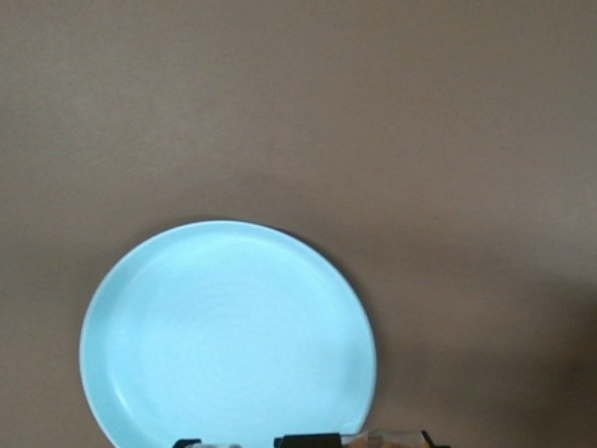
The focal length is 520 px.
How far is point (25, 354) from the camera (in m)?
0.34
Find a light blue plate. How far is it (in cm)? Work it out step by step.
Pixel: (226, 335)
Edges: (81, 357), (369, 326)
Span in the image = √((369 - 81)² + (357 - 326)²) = 290 px
Real span ≈ 18.3 cm
Distance from the camera = focal length · real span / span in the image = 520 · 18.3 / 290 = 32.8 cm
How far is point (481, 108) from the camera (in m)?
0.31
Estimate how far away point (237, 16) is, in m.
0.30
